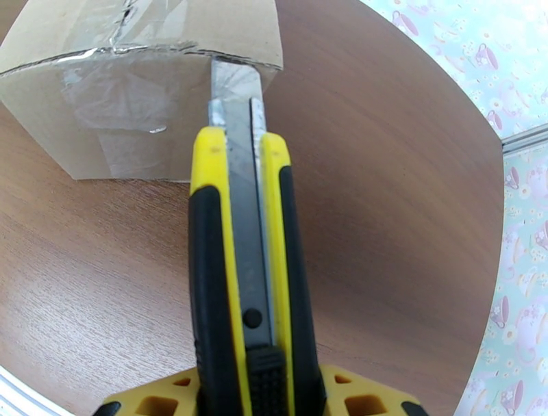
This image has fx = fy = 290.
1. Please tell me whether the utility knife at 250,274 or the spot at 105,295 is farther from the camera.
Looking at the utility knife at 250,274 and the spot at 105,295, the one further back is the spot at 105,295.
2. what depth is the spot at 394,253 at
Looking through the camera, the spot at 394,253 is about 30.2 centimeters away.
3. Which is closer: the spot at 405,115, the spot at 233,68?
Comparing how far the spot at 405,115 and the spot at 233,68 are from the camera, the nearer is the spot at 233,68.
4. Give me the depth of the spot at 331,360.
In this image, the depth of the spot at 331,360 is roughly 26.4 centimeters.
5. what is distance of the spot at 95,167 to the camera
The spot at 95,167 appears at a camera distance of 18.2 centimeters.
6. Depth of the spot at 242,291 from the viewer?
The distance from the camera to the spot at 242,291 comes out to 7.2 centimeters.
